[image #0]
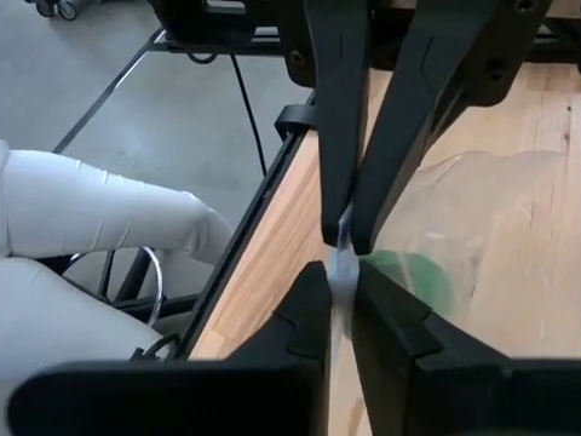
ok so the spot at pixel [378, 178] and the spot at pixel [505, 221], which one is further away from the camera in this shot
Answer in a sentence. In terms of distance to the camera, between the spot at pixel [378, 178] and the spot at pixel [505, 221] the larger belongs to the spot at pixel [505, 221].
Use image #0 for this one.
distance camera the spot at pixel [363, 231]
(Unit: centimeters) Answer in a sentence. The camera is separated from the spot at pixel [363, 231] by 8.4cm.
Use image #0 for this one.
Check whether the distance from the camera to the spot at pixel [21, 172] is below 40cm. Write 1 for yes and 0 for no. 0
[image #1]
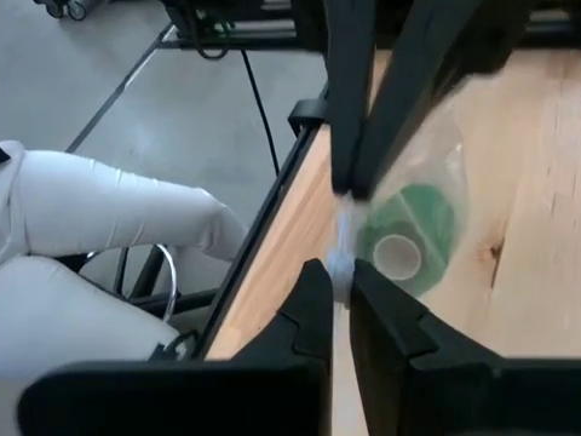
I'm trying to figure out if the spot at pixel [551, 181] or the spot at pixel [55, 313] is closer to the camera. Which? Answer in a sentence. Of the two, the spot at pixel [551, 181] and the spot at pixel [55, 313], the one nearest the camera is the spot at pixel [551, 181].
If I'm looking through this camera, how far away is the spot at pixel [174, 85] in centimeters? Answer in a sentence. The distance between the lens and the spot at pixel [174, 85] is 187.0cm.
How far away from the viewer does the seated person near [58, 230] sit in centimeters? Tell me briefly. The seated person near [58, 230] sits 65.1cm from the camera.
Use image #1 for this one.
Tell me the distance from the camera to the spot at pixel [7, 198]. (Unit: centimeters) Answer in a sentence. The camera is separated from the spot at pixel [7, 198] by 62.2cm.
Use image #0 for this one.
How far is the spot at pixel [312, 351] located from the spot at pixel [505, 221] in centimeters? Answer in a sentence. The 3D distance between the spot at pixel [312, 351] and the spot at pixel [505, 221] comes to 27.0cm.
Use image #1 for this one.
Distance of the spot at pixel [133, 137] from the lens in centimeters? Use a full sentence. The distance from the camera to the spot at pixel [133, 137] comes out to 177.3cm.
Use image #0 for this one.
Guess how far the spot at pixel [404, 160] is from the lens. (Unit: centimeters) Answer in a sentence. From the look of it, the spot at pixel [404, 160] is 8.5cm from the camera.
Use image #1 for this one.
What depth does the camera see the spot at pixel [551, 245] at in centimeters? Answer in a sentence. The camera sees the spot at pixel [551, 245] at a depth of 26.0cm.
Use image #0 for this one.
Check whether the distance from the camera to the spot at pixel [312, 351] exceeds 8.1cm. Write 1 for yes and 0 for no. 0
